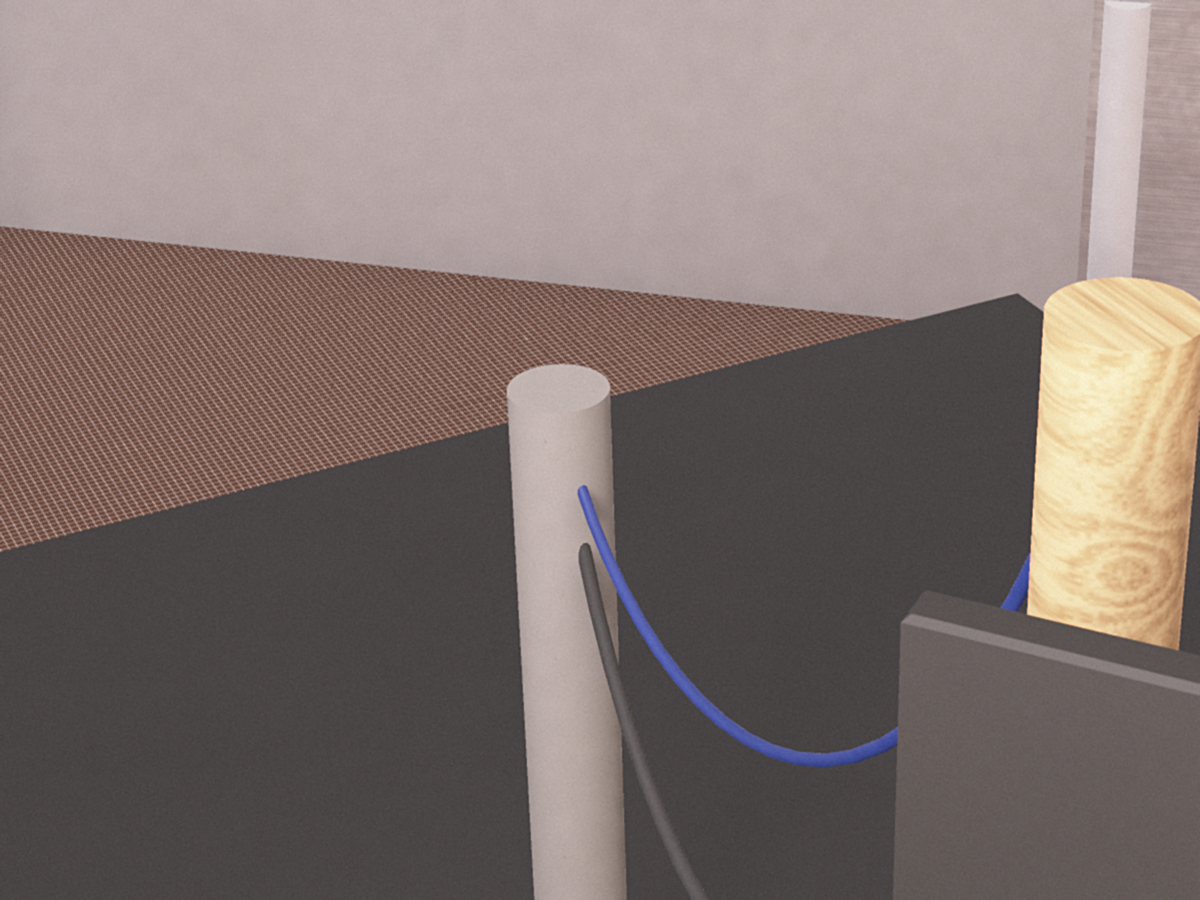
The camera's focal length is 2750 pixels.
The estimated depth of point (469,9) from the camera is 3052 mm.
The depth at point (345,543) is 1205 mm.
The camera sees point (1133,689) at a depth of 340 mm.
From the look of it, point (590,816) is 776 mm from the camera.
The estimated depth of point (529,872) from the camera is 1003 mm.
